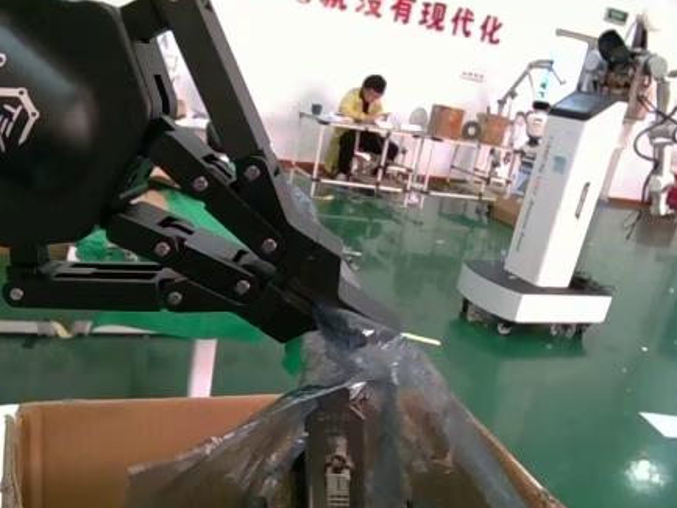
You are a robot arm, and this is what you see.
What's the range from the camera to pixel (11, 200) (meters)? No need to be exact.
Roughly 0.18 m.

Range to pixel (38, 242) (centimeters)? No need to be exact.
Somewhere near 18 cm.

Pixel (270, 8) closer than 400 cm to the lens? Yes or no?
no

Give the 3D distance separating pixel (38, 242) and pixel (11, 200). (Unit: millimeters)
approx 15 mm

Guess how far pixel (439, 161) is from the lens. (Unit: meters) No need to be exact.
6.28 m.

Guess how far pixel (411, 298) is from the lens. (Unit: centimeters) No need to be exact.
345 cm from the camera.

